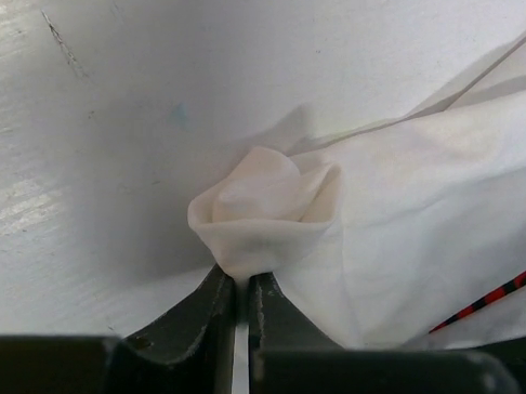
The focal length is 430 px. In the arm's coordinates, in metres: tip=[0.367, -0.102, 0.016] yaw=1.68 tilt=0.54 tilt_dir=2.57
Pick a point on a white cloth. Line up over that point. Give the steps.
White cloth: pixel (464, 194)
Where the gripper would land: (239, 255)
Error right in the image ~ 0.099 m
Error up in the image ~ 0.012 m
Image right, in the arm's axes = (cos(yaw), sin(yaw)) = (cos(1.68), sin(1.68)) = (-0.109, 0.994)
Image up, in the arm's axes = (-sin(yaw), cos(yaw)) = (-0.994, -0.109)
Move = error right * image right + error up * image up = 0.099 * (-0.109, 0.994) + 0.012 * (-0.994, -0.109) = (-0.023, 0.097) m
Target = tip + move = (0.367, -0.102) + (-0.023, 0.097) = (0.344, -0.005) m
Length of the move = sqrt((-0.023)**2 + 0.097**2) = 0.100 m
Lined up before moving (within 0.02 m)? 0.100 >= 0.02, so no
